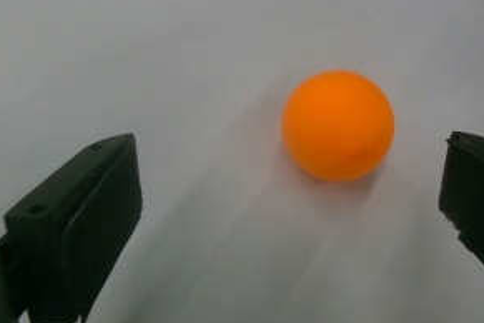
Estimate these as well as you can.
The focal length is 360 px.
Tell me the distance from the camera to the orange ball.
11.6 cm or so.
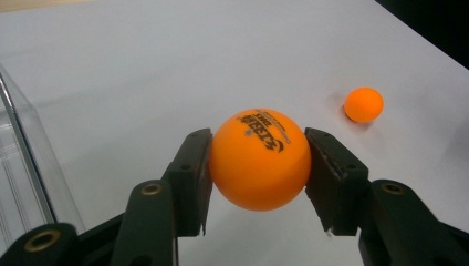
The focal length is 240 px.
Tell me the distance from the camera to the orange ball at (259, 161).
6.9 cm or so.
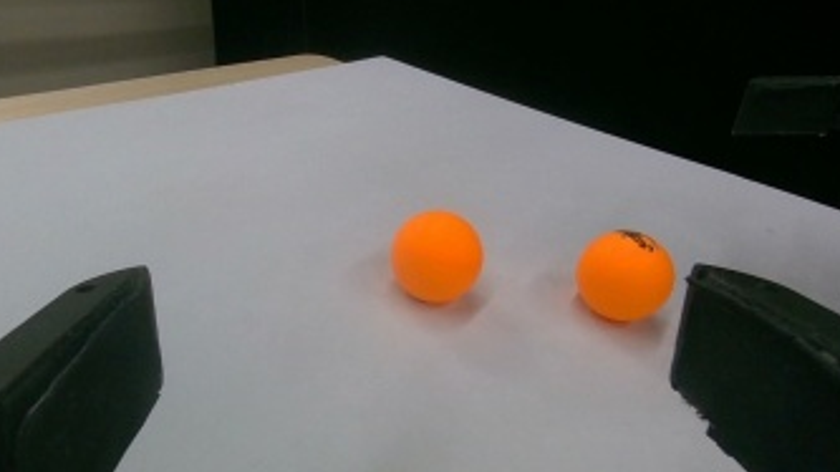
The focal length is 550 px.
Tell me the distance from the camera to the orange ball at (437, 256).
22.5 cm or so.
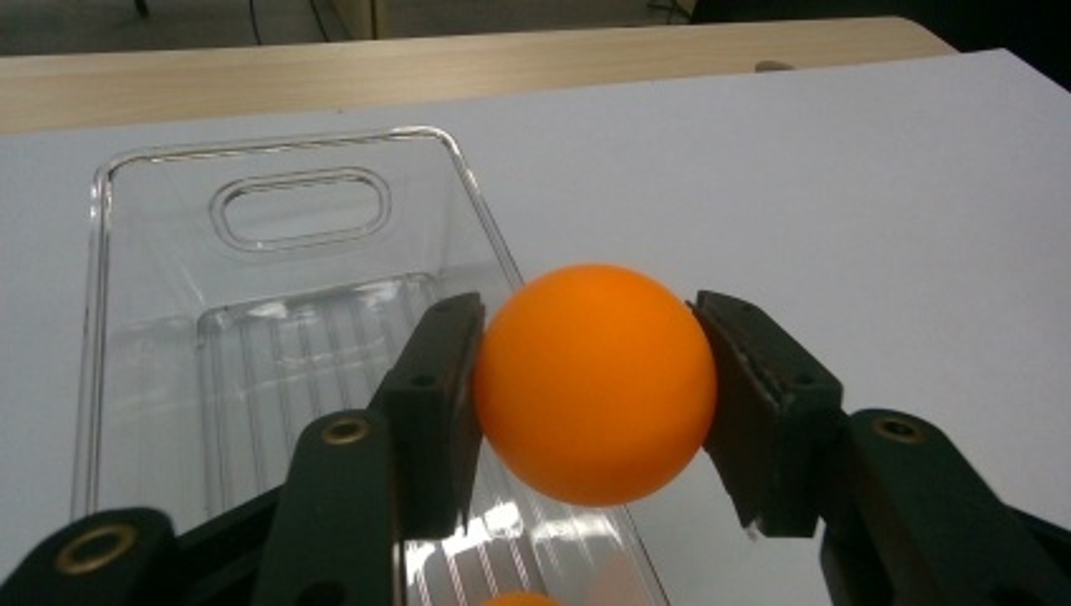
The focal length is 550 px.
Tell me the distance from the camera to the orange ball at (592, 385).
6.8 cm or so.
